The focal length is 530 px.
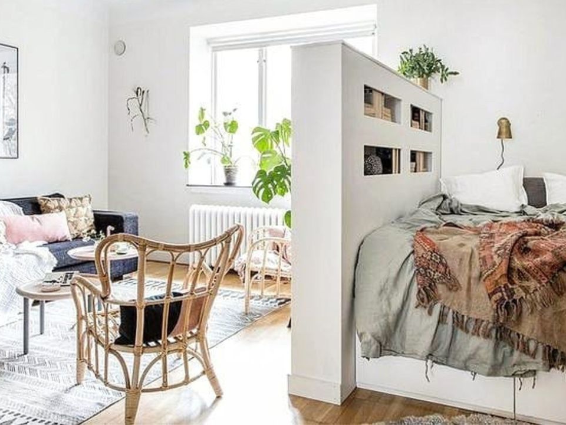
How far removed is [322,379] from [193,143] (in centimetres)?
381

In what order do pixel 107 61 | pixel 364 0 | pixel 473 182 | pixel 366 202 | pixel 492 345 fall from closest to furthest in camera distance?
pixel 492 345 < pixel 366 202 < pixel 473 182 < pixel 364 0 < pixel 107 61

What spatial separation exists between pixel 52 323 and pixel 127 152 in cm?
283

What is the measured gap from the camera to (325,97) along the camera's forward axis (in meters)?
2.29

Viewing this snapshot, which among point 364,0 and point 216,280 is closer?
point 216,280

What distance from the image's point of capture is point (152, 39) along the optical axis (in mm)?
5793

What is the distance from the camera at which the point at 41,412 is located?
2.29m

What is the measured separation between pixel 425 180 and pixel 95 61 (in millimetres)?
3943

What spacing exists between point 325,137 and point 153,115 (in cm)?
393

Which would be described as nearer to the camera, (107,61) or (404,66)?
(404,66)

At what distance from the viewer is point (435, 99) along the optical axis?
13.8 ft

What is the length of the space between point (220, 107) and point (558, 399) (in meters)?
4.62

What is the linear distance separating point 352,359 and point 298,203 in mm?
760

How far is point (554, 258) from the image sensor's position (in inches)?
76.4

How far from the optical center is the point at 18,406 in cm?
235

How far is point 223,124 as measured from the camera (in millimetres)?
5748

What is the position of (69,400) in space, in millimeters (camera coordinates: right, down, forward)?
(-946, 833, 2403)

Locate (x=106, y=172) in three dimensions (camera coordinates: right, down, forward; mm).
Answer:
(-2003, -452, 6140)

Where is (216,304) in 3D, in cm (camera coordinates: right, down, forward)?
(-51, 71, 409)

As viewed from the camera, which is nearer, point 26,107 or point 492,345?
point 492,345

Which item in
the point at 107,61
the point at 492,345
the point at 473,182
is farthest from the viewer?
the point at 107,61

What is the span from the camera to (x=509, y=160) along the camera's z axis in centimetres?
424

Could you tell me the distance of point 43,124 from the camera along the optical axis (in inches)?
210
